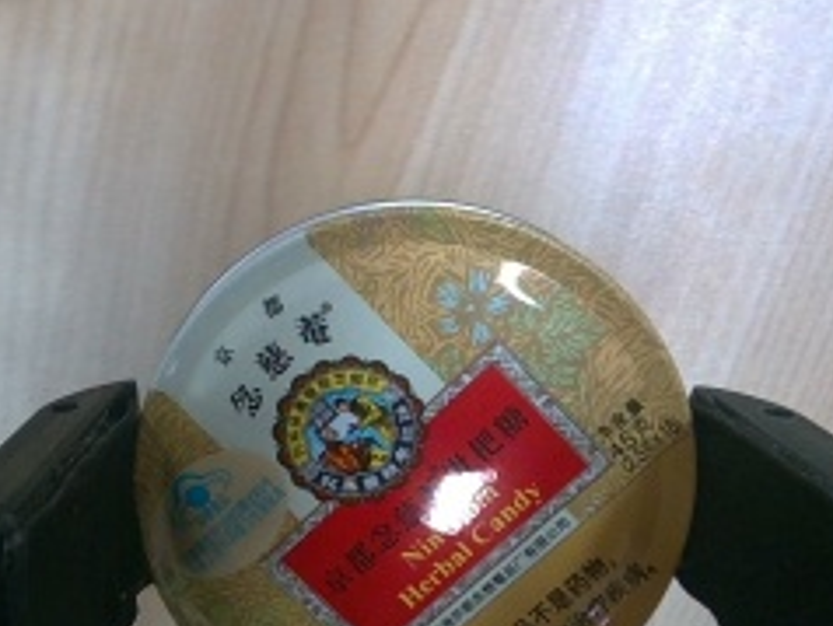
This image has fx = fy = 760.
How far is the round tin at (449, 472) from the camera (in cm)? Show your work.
Actual size ≈ 6.6 cm
Edges: (138, 472), (691, 472)
Apparent size = 691 − 138 = 553 px
Distance = focal length × actual size / apparent size = 760 × 6.6 / 553 = 9.1 cm
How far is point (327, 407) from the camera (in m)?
0.09
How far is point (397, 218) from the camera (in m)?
0.08
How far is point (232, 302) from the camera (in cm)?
8.4
